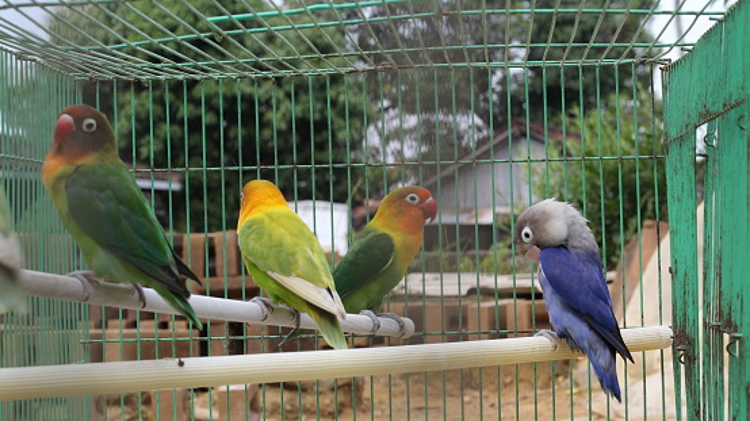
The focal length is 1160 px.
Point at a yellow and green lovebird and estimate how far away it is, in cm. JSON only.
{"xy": [110, 211], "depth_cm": 67.2}
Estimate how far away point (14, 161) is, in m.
0.63
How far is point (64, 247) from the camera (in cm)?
65.3
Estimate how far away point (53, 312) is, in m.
0.69
